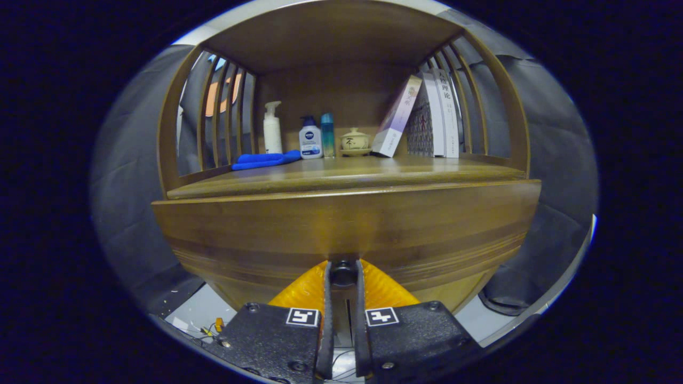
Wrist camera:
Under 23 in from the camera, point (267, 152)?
yes
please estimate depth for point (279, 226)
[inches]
5.7 in
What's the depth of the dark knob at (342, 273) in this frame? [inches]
5.2 in
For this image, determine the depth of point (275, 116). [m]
0.391 m
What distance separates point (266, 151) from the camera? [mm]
402 mm
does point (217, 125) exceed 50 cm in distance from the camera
no
